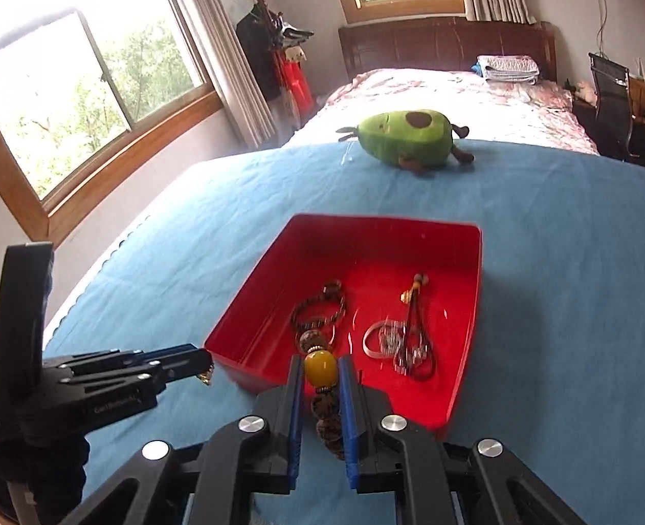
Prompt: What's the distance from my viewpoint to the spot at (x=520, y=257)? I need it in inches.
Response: 13.8

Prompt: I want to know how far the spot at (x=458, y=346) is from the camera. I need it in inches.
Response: 11.7

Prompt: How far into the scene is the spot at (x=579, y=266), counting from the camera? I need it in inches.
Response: 12.2

